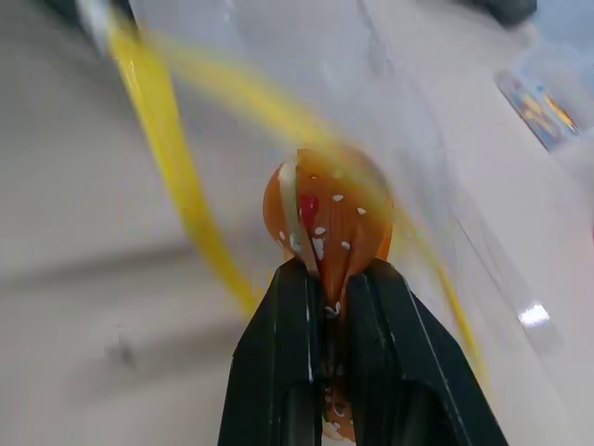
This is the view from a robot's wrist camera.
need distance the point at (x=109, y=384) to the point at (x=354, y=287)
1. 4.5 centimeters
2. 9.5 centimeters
2.
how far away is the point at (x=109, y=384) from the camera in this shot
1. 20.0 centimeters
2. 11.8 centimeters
2.
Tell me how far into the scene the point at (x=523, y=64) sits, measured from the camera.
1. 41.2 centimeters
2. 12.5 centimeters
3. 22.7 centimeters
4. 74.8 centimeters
1.
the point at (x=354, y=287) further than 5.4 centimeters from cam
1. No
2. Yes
2.
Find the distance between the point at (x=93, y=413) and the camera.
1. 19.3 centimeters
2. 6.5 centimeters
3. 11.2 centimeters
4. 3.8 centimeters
3.
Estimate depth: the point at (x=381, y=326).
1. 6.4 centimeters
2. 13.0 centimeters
1.
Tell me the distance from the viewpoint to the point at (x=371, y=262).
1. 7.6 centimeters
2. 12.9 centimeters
1.
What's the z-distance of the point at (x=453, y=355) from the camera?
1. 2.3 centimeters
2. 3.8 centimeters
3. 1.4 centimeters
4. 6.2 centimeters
4.
